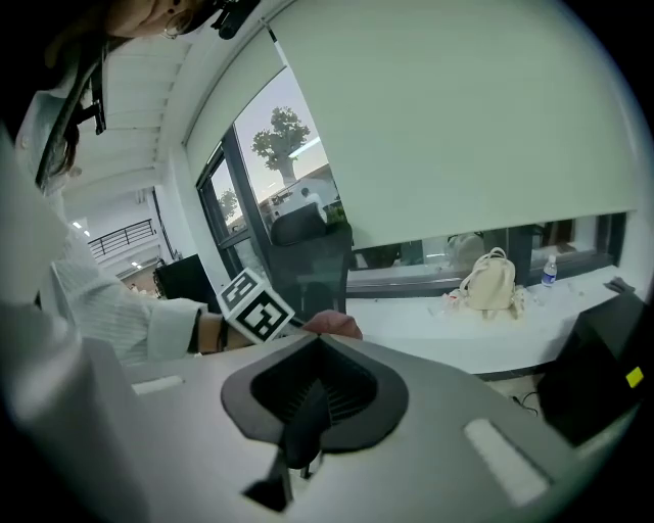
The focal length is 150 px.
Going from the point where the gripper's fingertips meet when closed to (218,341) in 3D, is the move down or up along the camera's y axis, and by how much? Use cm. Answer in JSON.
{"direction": "down", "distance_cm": 7.3}

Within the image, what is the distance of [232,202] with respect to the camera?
1.391 m

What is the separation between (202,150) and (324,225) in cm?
173.3

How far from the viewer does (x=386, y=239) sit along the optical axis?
2.229 feet

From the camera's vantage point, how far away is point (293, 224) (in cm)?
78.8

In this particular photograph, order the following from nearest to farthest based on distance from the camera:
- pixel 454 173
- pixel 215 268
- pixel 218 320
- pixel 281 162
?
1. pixel 218 320
2. pixel 454 173
3. pixel 281 162
4. pixel 215 268

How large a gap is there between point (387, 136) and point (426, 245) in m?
0.740

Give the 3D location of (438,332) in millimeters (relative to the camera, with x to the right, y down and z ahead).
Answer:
(499, 326, 549)

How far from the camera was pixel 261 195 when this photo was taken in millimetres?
1195

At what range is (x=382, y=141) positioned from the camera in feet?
1.741

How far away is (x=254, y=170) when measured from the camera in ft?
3.644

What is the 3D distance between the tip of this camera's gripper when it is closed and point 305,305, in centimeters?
64.8

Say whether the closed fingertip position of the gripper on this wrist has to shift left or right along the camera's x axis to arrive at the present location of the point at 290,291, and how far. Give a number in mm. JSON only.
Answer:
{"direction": "left", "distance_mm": 170}

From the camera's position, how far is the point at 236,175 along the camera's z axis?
1145 millimetres

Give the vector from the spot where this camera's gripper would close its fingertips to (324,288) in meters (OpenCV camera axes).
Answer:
(0.006, 0.086, 0.586)

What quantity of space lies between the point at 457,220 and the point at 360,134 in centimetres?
54.0

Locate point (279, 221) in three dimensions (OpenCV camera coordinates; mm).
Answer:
(-253, -207, 838)

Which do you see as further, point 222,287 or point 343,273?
point 222,287

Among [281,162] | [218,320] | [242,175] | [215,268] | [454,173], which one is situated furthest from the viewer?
[215,268]

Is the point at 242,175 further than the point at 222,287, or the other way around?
the point at 222,287

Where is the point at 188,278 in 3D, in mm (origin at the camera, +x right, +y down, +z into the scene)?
(-1192, 179, 1096)

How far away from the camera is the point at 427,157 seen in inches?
18.52

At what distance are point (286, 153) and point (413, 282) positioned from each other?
115.0 centimetres

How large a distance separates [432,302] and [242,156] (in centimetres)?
175.1

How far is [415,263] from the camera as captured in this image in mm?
1026

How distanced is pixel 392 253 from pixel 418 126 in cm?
84.1

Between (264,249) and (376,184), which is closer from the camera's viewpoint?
(376,184)
